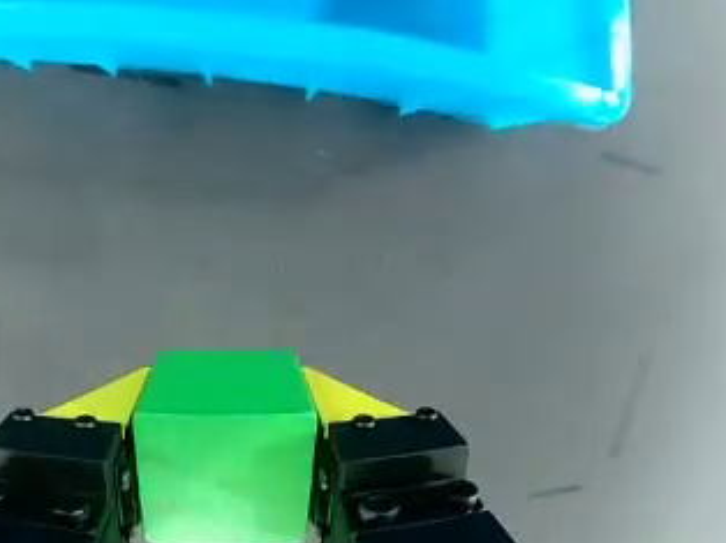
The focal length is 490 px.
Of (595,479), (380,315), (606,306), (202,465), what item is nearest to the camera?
(202,465)

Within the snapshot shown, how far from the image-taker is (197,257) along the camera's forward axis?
0.163m

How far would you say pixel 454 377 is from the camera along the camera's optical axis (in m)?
0.195

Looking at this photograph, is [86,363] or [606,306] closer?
[86,363]

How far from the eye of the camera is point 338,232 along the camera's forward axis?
0.567 ft

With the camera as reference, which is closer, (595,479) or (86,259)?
(86,259)

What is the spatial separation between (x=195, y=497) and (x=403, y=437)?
4.3 cm

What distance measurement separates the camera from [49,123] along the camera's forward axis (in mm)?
141

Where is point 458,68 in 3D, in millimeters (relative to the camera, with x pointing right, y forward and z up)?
(23, 102, 44)

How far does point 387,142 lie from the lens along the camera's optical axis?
0.172 meters

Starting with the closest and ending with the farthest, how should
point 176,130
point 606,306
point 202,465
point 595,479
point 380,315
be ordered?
point 202,465 → point 176,130 → point 380,315 → point 606,306 → point 595,479

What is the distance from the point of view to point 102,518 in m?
0.065

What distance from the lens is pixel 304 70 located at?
12.9cm

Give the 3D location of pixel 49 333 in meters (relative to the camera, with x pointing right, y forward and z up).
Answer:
(-0.113, 0.154, -0.027)

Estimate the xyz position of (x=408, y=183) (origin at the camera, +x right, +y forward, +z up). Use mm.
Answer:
(17, 176, 31)

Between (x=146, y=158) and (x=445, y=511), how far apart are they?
14.1 centimetres

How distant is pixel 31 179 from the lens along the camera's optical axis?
5.62 inches

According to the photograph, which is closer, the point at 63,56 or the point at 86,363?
the point at 63,56

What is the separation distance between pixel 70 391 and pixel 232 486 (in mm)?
108

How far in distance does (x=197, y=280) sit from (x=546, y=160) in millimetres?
145

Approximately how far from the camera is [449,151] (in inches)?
7.01

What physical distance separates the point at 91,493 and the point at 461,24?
0.608ft

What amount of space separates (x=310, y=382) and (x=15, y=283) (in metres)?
0.121
